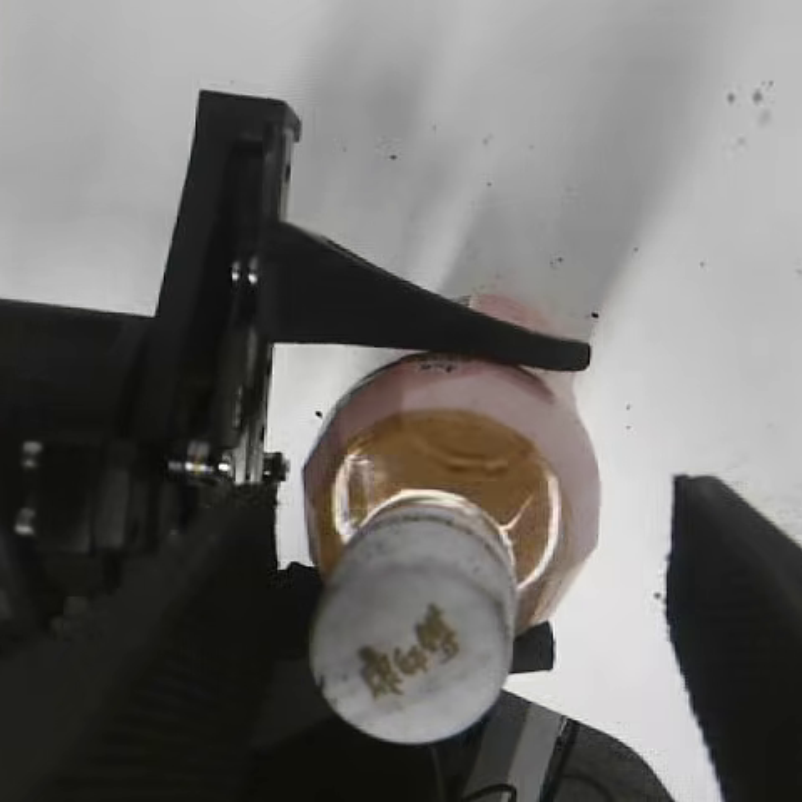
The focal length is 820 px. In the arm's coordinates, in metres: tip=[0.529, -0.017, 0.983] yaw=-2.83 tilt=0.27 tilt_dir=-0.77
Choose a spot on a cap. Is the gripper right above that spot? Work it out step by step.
Cap: at (416, 625)
Spot straight below the gripper: (481, 528)
Gap right in the picture ≈ -0.009 m
Gap up in the picture ≈ -0.011 m
Picture right, in the arm's axes = (cos(yaw), sin(yaw)) = (cos(-2.83), sin(-2.83)) = (-0.952, -0.307)
Picture up, in the arm's axes = (-sin(yaw), cos(yaw)) = (0.307, -0.952)
Move = gap right · picture right + gap up · picture up = -0.009 · (-0.952, -0.307) + (-0.011) · (0.307, -0.952) = (0.005, 0.013) m
Target = tip + move = (0.529, -0.017) + (0.005, 0.013) = (0.534, -0.004) m
Length of the move = √(0.005² + 0.013²) = 0.014 m
Lined up (within 0.02 m)? 0.014 < 0.02, so yes
